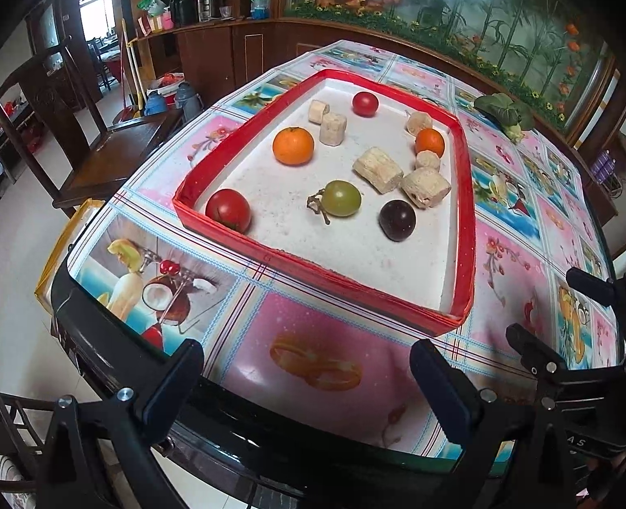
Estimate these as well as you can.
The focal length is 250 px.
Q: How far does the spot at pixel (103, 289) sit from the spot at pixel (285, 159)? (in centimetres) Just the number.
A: 17.2
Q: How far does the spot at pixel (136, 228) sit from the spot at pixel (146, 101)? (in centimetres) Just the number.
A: 190.2
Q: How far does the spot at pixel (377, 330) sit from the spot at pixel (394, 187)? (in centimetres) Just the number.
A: 11.8
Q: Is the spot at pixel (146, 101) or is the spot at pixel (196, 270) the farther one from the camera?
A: spot at pixel (146, 101)
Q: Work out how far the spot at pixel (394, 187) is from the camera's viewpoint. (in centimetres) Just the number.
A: 19.6
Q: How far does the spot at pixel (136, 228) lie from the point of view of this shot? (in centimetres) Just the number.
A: 15.6
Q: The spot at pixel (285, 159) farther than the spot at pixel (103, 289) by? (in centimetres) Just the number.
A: 5.9
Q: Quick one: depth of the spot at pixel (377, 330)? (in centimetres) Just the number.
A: 14.3
